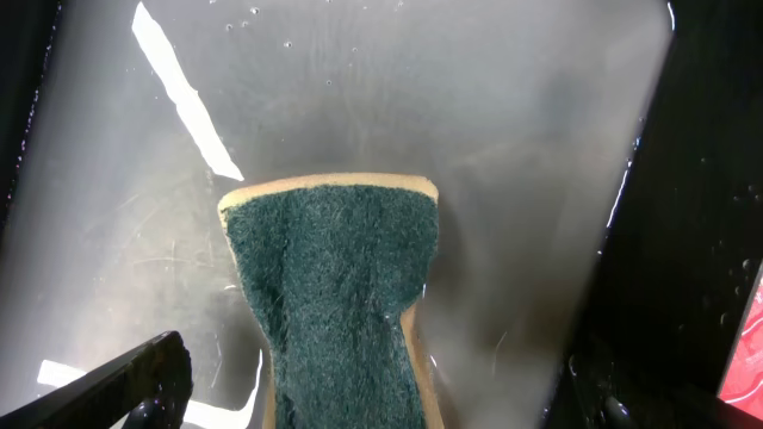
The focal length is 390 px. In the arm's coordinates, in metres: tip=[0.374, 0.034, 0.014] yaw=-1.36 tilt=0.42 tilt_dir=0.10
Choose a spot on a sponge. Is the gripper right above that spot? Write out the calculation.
Sponge: at (332, 232)
Spot straight below the gripper: (378, 352)
Error right in the picture ≈ -0.011 m
Error up in the picture ≈ 0.030 m
Picture right, in the arm's axes = (cos(yaw), sin(yaw)) = (cos(-1.36), sin(-1.36)) = (0.209, -0.978)
Picture up, in the arm's axes = (-sin(yaw), cos(yaw)) = (0.978, 0.209)
Move = error right * picture right + error up * picture up = -0.011 * (0.209, -0.978) + 0.030 * (0.978, 0.209) = (0.027, 0.017) m
New position = tip + move = (0.374, 0.034) + (0.027, 0.017) = (0.401, 0.051) m
Distance to move = sqrt(0.027^2 + 0.017^2) = 0.032 m
Lined up (within 0.02 m)? 0.032 >= 0.02, so no
